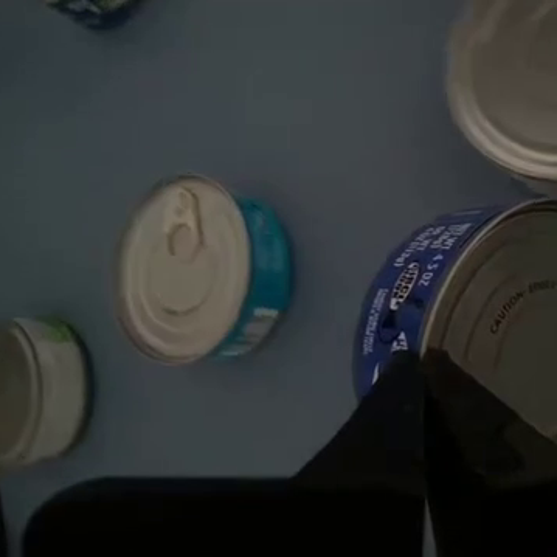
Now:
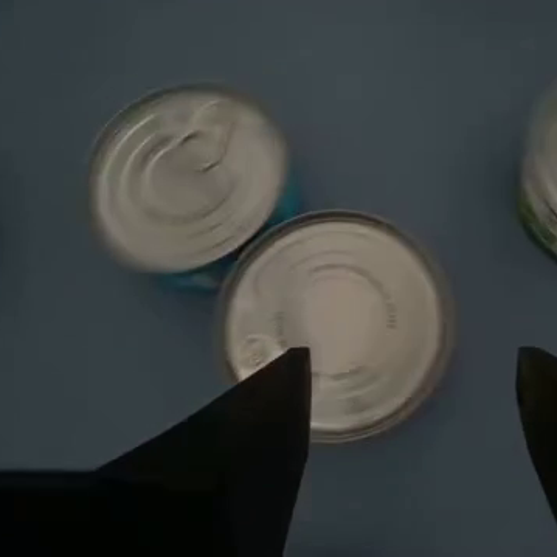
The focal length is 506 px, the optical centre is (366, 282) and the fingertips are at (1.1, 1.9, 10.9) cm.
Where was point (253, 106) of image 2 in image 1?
[205, 182]
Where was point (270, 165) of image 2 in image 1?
[235, 230]
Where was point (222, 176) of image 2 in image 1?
[207, 253]
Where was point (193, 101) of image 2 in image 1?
[163, 200]
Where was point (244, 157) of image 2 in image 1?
[215, 231]
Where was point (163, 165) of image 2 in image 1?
[164, 265]
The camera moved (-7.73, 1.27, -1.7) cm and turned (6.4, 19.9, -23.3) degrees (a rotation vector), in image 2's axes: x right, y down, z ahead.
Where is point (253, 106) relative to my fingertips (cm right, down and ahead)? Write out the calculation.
Match in image 1: (205, 182)
Lens distortion: small
Corrected for the turn = (205, 182) rotated by (-6.4, -19.9, 23.3) degrees = (45, 124)
Disparity in x = 45 - 253 = -208 px
Pixels from centre = 45 - 366 = -321 px
Depth = (focal length * move right - pixels from centre * move ahead) / disparity = (506 * (-7.73) - (-321) * (-1.7)) / (-208) = (-3911.38 - 545.7) / (-208) = -4457.08 / (-208) = 21.4 cm
Right of the camera = (x - centre x) * depth / focal length = (253 - 366) * 21.4 / 506 = -4.8 cm
Down from the camera = (y - centre y) * depth / focal length = (106 - 282) * 21.4 / 506 = -7.4 cm
Offset = (right, down, depth) - fingertips = (-4.8, -7.4, 21.4) - (1.1, 1.9, 10.9) = (-5.9, -9.3, 10.5) cm
Would closing now pinch that exact spot? no
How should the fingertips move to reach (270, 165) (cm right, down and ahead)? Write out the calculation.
Match in image 1: (235, 230)
Lens distortion: small
Corrected for the turn = (235, 230) rotated by (-6.4, -19.9, 23.3) degrees = (55, 188)
Disparity in x = 55 - 270 = -215 px
Pixels from centre = 55 - 366 = -311 px
Depth = (focal length * move right - pixels from centre * move ahead) / disparity = (506 * (-7.73) - (-311) * (-1.7)) / (-215) = (-3911.38 - 528.7) / (-215) = -4440.08 / (-215) = 20.7 cm
Right of the camera = (x - centre x) * depth / focal length = (270 - 366) * 20.7 / 506 = -3.9 cm
Down from the camera = (y - centre y) * depth / focal length = (165 - 282) * 20.7 / 506 = -4.8 cm
Offset = (right, down, depth) - fingertips = (-3.9, -4.8, 20.7) - (1.1, 1.9, 10.9) = (-5.0, -6.7, 9.8) cm
Would closing now pinch that exact spot? no
